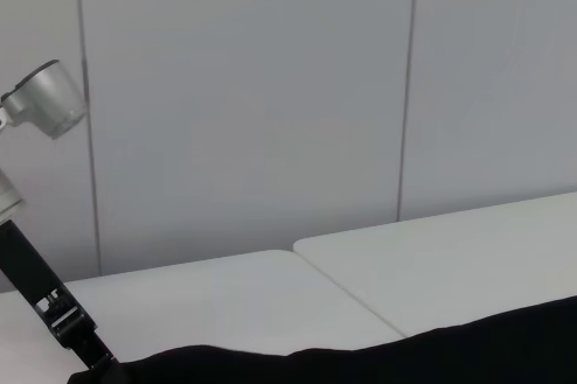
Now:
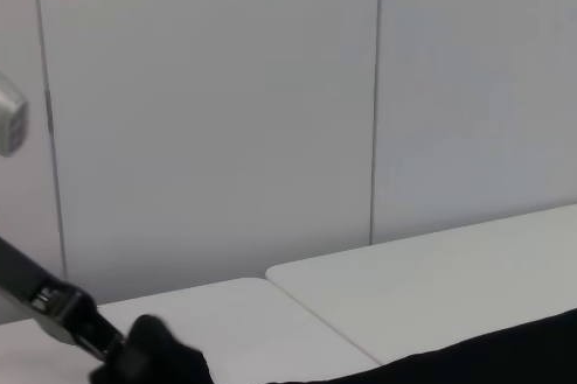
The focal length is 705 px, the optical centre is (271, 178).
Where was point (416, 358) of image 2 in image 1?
[440, 331]
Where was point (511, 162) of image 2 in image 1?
[541, 144]
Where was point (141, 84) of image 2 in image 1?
[176, 56]
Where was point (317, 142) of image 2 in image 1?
[347, 118]
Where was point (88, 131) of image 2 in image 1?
[123, 101]
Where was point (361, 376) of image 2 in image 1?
[385, 346]
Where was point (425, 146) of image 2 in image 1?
[456, 125]
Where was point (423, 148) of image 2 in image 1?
[453, 127]
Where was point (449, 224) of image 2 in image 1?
[476, 204]
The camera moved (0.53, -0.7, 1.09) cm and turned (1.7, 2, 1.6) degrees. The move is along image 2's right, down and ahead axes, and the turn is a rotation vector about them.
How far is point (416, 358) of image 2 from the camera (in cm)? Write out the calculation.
Same point in image 1: (440, 331)
Lens distortion: small
With the camera's turn undone = (440, 331) rotated by (-1.7, -2, -1.6) degrees = (420, 347)
Disparity in y = 347 - 358 = -11 px
Pixels from centre = 347 - 178 = 169 px
Depth = (focal length * move down - pixels from centre * move ahead) / disparity = (705 * (-0.7) - 169 * 1.09) / (-11) = (-493.5 - 184.21) / (-11) = -677.71 / (-11) = 61.6 cm
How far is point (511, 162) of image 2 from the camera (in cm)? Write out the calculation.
Same point in image 1: (541, 144)
Lens distortion: small
With the camera's turn undone = (541, 144) rotated by (-1.7, -2, -1.6) degrees = (512, 158)
Disparity in y = 158 - 162 = -4 px, too small to triangulate
Estimated depth ≈ 100.5 cm
